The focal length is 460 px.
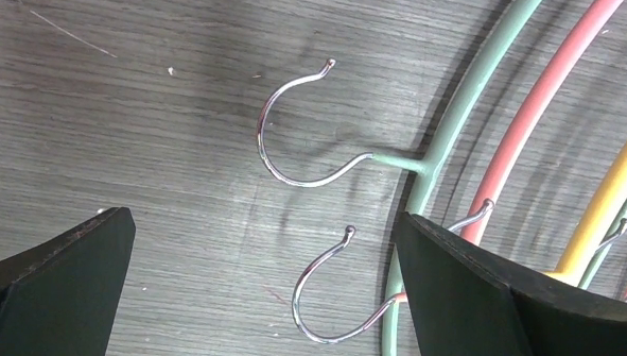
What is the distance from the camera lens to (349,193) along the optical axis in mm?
223

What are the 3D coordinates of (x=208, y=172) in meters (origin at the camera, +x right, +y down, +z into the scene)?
(-0.048, -0.002, 0.207)

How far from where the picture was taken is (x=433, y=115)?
8.56 inches

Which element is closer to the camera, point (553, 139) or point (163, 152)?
point (163, 152)

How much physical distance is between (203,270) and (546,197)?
6.96 inches

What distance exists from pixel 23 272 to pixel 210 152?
0.402ft

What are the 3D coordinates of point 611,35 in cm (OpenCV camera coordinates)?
(13.5, -6.5, 21.9)

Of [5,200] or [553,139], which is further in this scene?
[553,139]

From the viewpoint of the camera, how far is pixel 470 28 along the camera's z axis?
0.207m

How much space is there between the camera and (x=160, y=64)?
18.7 centimetres

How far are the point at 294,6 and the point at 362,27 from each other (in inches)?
1.21

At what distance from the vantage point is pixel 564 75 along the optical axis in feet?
0.665

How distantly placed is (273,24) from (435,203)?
117mm

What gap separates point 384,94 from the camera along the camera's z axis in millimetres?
210

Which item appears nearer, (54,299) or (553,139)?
(54,299)

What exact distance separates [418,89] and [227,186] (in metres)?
0.098

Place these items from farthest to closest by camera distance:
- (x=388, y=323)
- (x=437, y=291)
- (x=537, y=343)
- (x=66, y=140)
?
(x=388, y=323), (x=66, y=140), (x=437, y=291), (x=537, y=343)

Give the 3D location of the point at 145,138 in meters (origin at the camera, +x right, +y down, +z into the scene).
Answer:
(-0.074, -0.017, 0.197)

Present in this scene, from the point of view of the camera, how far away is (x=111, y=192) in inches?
7.95

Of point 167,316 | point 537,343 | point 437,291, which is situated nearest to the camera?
point 537,343

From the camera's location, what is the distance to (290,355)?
24.9 centimetres

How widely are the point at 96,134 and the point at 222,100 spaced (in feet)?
0.188

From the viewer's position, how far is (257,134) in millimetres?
202
